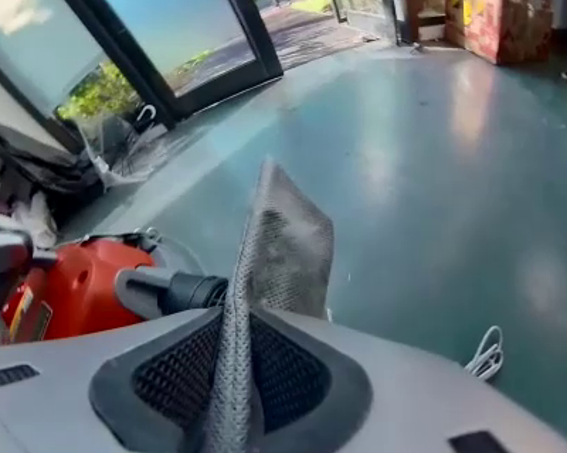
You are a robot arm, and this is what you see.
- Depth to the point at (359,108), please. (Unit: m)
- 0.766m
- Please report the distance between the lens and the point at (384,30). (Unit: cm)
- 95.6cm
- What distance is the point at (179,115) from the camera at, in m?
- 1.187m
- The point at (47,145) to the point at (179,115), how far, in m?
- 0.919m
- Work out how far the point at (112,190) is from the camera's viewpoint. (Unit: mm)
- 1030mm
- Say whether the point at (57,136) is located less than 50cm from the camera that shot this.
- no
